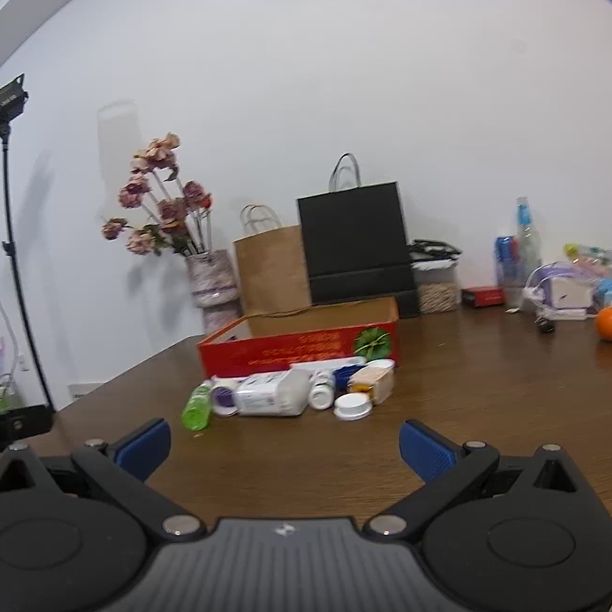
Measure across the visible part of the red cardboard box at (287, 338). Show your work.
Actual size: about 31.6 cm
Opposite edges: (198, 347), (395, 329)
Size in the image = sqrt((395 - 198)^2 + (347 - 329)^2) = 198 px
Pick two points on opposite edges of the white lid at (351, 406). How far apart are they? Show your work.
Actual size: about 4.3 cm
Opposite edges: (334, 406), (371, 406)
Size in the image = 371 - 334 = 37 px
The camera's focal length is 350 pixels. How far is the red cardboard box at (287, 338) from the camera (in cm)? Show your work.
Depth = focal length * actual size / size in the image = 350 * 31.6 / 198 = 55.9 cm
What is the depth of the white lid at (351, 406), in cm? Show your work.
Depth = focal length * actual size / size in the image = 350 * 4.3 / 37 = 40.7 cm
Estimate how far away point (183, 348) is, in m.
0.933
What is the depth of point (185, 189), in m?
0.792
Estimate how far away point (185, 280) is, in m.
1.082
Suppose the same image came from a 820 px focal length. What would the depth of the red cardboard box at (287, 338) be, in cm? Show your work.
Depth = focal length * actual size / size in the image = 820 * 31.6 / 198 = 130.9 cm
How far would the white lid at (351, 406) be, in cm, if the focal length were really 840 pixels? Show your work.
Depth = focal length * actual size / size in the image = 840 * 4.3 / 37 = 97.6 cm
